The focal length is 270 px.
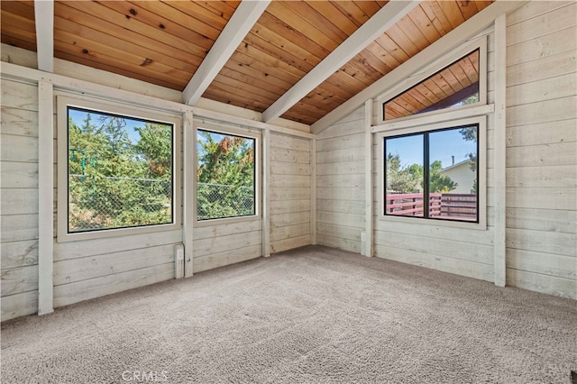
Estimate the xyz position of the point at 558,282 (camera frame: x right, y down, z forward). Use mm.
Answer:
(2536, 851, 2525)

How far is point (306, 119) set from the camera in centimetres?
437

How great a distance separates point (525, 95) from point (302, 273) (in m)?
2.94

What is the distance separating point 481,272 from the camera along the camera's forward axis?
297cm

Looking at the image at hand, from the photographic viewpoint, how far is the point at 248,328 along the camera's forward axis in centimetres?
195

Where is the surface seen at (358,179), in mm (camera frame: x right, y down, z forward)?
(1057, -184, 4066)

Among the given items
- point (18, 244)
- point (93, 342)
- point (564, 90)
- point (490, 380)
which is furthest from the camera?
point (564, 90)

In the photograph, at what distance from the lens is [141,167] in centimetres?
276

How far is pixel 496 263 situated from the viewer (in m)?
2.82

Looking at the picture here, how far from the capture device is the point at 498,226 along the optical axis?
9.20 ft

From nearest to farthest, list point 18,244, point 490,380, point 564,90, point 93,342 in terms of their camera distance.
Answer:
point 490,380 → point 93,342 → point 18,244 → point 564,90

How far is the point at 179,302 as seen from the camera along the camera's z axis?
2.37m

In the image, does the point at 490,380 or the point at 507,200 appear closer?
the point at 490,380

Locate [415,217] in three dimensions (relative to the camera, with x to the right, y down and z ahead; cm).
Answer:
(166, 34, 352)

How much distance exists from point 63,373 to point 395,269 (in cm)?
313

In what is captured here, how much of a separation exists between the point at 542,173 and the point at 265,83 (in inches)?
119

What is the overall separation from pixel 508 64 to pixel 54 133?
4.31m

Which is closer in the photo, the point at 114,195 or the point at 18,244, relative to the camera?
the point at 18,244

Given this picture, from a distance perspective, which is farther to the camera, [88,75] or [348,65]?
[348,65]

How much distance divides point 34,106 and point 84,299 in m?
1.67

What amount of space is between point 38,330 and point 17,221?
84cm

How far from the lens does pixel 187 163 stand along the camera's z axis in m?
3.02

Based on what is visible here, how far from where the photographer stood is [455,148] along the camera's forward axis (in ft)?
10.4
